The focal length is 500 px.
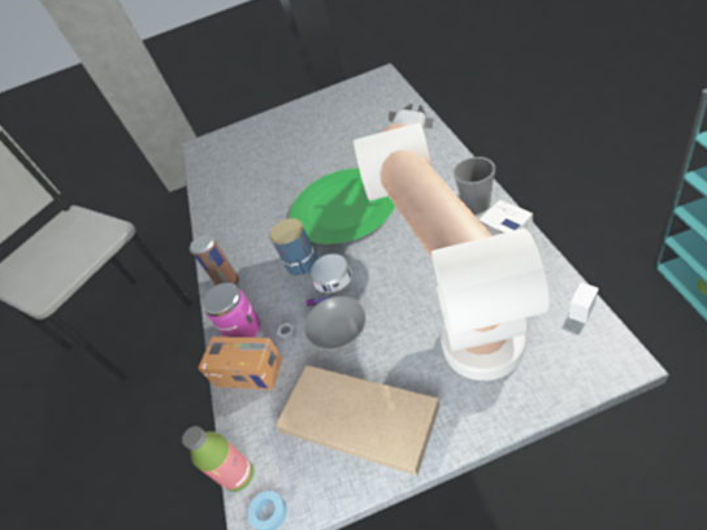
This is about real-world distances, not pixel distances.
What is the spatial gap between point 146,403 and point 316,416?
1289 mm

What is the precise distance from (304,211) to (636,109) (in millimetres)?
1881

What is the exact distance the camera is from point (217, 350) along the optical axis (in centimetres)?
93.0

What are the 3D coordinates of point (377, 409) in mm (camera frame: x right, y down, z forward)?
(39, 237, 818)

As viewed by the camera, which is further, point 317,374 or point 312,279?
point 312,279

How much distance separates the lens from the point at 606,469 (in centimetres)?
133.6

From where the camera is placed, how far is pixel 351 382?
0.86 meters

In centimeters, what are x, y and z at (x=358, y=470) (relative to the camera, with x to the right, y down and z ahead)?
(0.7, 32.4, 78.8)

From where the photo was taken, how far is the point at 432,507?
139.0cm

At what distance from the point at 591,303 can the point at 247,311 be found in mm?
629

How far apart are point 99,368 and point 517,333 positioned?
184.6 centimetres

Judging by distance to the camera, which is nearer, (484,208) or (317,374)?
(317,374)

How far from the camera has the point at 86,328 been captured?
2.24 metres

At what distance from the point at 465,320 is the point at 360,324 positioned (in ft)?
1.28

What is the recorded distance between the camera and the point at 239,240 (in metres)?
1.24

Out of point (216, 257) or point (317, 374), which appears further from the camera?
point (216, 257)

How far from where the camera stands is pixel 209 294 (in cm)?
97.8

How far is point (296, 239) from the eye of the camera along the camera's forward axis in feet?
3.38

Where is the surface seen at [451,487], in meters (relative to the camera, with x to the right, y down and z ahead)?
(0.279, 0.634, 1.410)

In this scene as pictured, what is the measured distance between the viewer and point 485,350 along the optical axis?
0.81 metres

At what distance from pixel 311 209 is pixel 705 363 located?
1.25m
